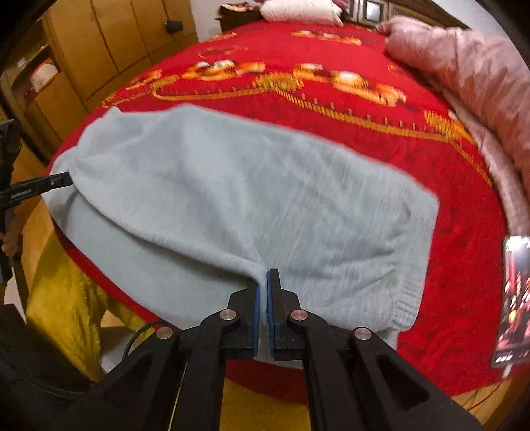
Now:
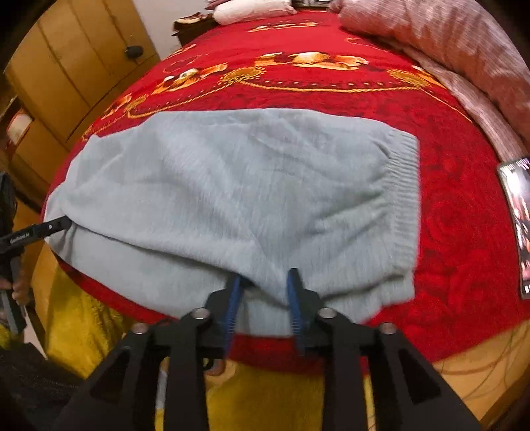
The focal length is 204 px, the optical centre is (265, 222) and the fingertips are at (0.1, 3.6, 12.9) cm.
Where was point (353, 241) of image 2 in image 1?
[359, 290]
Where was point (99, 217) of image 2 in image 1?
[106, 197]
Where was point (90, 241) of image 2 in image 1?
[91, 217]
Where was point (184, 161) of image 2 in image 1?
[206, 167]
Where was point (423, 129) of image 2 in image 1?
[444, 188]
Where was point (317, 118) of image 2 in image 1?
[349, 157]
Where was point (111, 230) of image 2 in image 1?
[116, 215]
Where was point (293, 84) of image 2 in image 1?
[329, 106]
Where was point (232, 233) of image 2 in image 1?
[242, 255]
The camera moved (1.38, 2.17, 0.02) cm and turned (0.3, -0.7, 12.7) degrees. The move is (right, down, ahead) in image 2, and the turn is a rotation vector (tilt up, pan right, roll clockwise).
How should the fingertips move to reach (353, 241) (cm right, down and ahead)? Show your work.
Match in image 1: (359, 290)
Lens distortion: too large to triangulate
Depth by eye: about 12.4 cm
Right of the camera: about 5.8 cm
Down from the camera: about 1.2 cm
Offset = (right, down, depth) - fingertips = (5.8, 1.2, 12.4) - (0.1, 3.6, 12.9) = (5.7, -2.4, -0.5) cm
Between the fingers? no
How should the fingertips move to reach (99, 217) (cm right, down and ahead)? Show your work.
Match in image 1: (106, 197)
Lens distortion: too large to triangulate
Depth by eye: about 18.9 cm
Right of the camera: about -20.3 cm
Down from the camera: about -0.6 cm
Offset = (right, down, depth) - fingertips = (-20.3, -0.6, 18.9) - (0.1, 3.6, 12.9) = (-20.4, -4.2, 6.0) cm
Between the fingers? no
